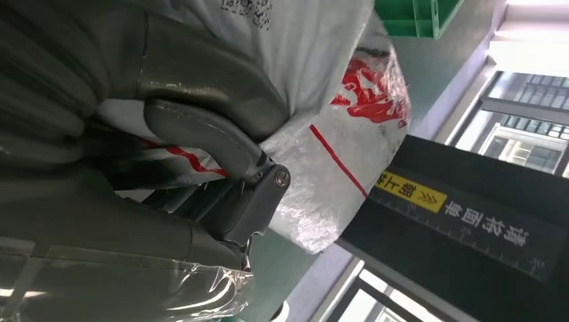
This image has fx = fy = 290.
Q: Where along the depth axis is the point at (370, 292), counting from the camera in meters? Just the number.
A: 2.62
